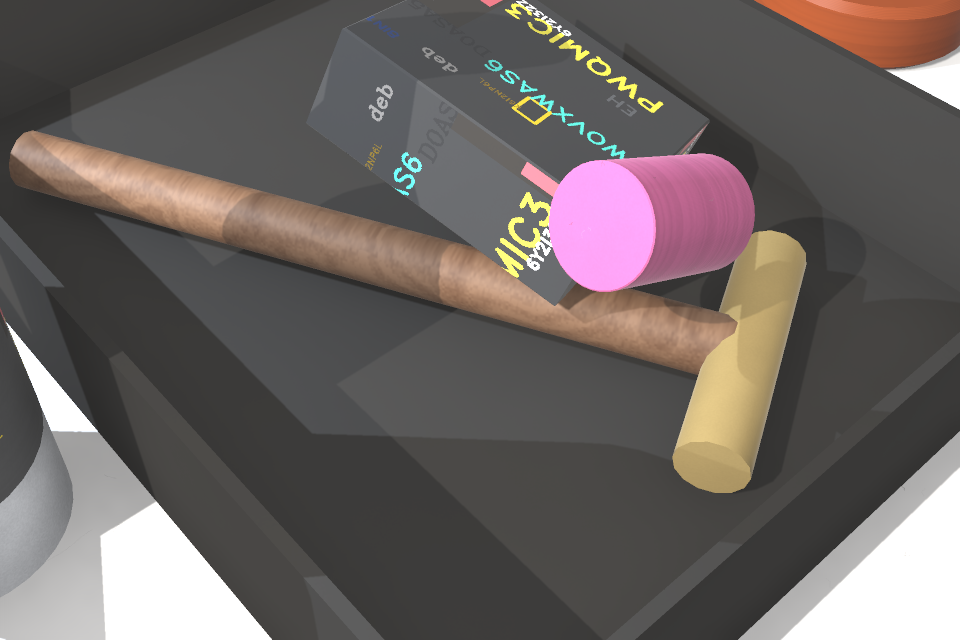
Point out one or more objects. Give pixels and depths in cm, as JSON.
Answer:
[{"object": "box", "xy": [491, 118], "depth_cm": 41.4}, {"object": "hammer", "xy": [479, 286], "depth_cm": 44.4}]

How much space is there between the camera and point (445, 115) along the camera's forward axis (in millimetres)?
412

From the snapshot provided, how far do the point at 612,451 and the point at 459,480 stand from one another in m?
0.056

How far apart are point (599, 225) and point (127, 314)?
20.2 cm

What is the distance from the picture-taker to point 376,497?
0.403 m

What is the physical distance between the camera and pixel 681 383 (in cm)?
44.0

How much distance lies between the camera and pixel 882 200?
0.481 metres

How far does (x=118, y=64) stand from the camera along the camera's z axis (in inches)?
22.45

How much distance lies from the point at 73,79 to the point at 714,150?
11.93 inches

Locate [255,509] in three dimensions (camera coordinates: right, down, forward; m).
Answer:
(-0.060, 0.051, 0.314)

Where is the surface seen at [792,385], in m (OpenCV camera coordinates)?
(0.117, 0.025, 0.440)

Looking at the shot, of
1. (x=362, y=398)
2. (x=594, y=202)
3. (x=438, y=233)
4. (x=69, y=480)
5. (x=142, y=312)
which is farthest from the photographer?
(x=438, y=233)

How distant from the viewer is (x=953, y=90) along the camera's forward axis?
0.572 metres

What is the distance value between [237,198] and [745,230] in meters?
0.202

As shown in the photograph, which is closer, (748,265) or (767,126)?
(748,265)

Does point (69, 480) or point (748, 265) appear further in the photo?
point (748, 265)

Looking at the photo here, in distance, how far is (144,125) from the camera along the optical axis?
54.1 centimetres

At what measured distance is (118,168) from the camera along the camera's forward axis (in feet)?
1.579
